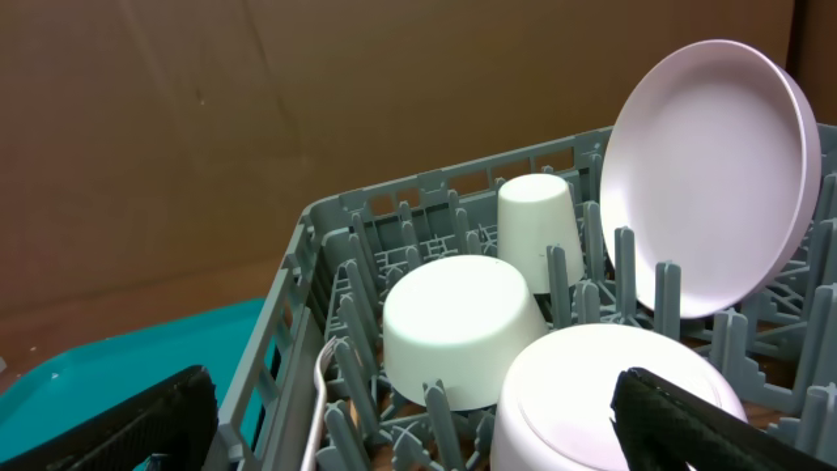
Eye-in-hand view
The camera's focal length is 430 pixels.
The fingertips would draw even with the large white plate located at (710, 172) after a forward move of 206 millimetres.
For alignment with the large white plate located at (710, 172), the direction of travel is right.
